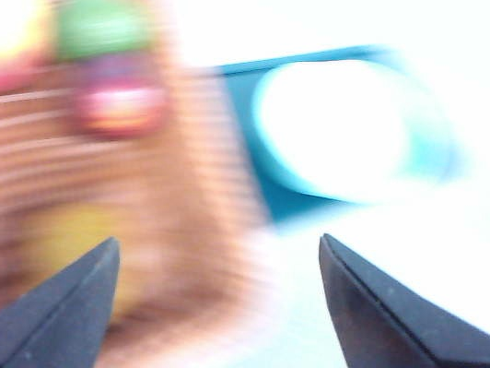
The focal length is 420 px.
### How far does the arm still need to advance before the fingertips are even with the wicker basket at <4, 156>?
165 millimetres

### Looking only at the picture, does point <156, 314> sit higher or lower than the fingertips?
Lower

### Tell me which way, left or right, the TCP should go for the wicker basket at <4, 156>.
Left

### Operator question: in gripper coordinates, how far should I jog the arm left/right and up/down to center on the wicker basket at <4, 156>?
151 millimetres left, 37 millimetres down

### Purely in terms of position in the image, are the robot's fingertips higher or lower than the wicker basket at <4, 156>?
Lower

